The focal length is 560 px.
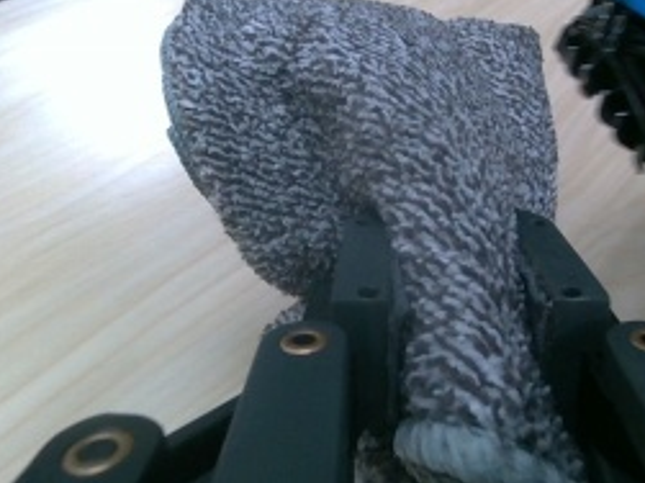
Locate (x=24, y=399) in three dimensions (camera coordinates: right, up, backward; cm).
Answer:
(-9.8, -5.2, -19.9)

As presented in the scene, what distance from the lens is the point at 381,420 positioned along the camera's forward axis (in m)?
0.075

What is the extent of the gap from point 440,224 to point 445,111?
0.076 ft

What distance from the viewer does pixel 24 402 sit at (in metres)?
0.198

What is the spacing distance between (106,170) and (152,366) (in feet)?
0.329

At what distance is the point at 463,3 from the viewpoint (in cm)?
35.4

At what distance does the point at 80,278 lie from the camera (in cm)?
22.7

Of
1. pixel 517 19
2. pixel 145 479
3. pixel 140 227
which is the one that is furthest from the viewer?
pixel 517 19

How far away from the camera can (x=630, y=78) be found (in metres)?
0.115

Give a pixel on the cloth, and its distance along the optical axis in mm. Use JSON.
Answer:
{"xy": [361, 104], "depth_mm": 91}

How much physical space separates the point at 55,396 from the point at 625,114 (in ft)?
0.645

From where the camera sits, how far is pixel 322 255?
0.102 meters

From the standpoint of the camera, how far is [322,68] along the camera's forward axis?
0.095 metres

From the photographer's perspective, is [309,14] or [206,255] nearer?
[309,14]

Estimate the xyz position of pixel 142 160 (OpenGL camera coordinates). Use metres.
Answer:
(-0.081, 0.037, -0.264)

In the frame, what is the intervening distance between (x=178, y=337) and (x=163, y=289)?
0.074 feet

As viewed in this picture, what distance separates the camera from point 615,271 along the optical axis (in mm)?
227

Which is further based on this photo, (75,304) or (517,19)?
(517,19)
